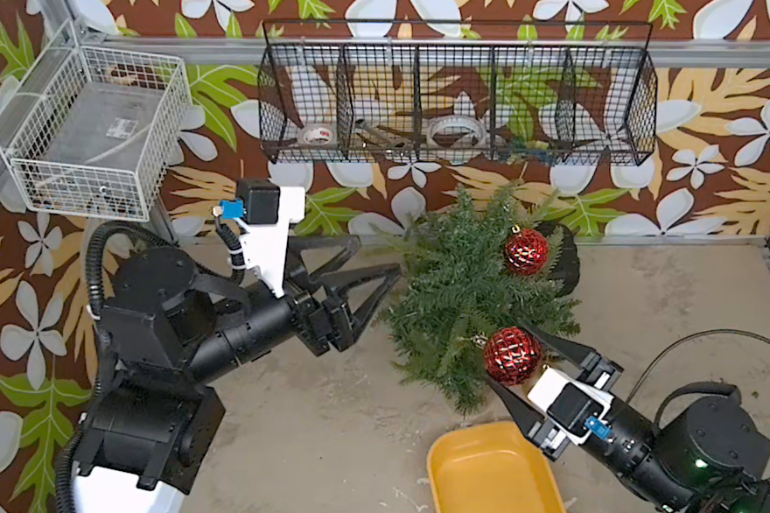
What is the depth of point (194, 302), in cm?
45.6
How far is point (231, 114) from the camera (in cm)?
105.0
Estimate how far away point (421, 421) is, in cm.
99.0
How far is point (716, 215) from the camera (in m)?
1.233
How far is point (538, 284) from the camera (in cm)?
75.1
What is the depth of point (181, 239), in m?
1.259
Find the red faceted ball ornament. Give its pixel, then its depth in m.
(526, 252), 0.725 m
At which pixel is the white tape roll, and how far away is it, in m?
(451, 128), 1.005 m
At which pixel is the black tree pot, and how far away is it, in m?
(568, 268), 1.110 m
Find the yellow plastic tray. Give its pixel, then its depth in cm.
(484, 480), 91.6 cm
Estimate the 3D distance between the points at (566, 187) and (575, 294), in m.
0.201
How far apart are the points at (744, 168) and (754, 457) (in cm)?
81.0
